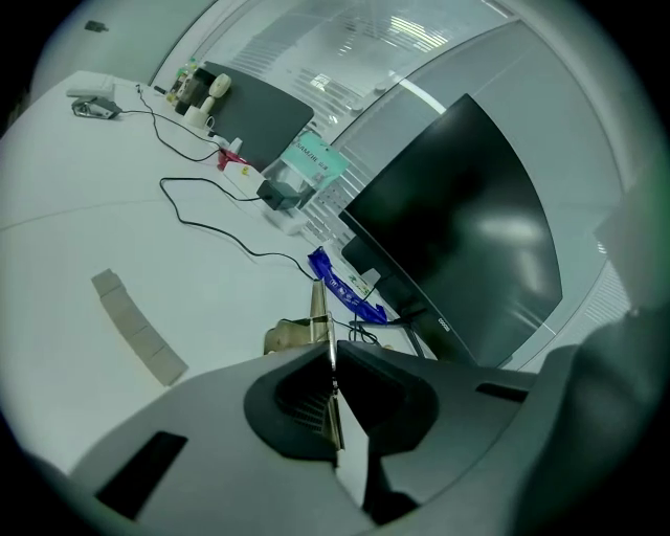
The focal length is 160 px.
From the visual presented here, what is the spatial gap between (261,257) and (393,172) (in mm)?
237

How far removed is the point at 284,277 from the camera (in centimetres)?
21.2

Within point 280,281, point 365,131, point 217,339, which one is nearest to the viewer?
point 217,339

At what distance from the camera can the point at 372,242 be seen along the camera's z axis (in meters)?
0.26

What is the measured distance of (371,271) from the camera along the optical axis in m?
0.40

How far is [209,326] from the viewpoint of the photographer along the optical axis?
0.10m

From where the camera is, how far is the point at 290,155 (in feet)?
1.17

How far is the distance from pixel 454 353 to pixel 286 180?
28.78 inches

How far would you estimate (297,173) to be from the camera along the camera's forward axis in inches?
14.14

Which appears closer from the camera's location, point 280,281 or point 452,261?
point 280,281

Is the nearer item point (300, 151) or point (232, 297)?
point (232, 297)

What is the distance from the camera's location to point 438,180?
21.1 cm

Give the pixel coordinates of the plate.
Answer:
[317,313]

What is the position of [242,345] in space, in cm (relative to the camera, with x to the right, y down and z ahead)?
(-7.6, 6.6, 11.2)

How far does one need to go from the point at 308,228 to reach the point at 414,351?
41.4 cm

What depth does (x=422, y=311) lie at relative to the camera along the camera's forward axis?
1.174 ft

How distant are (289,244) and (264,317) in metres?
0.17

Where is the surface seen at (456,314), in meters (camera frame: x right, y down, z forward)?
(0.251, 0.100, 0.271)
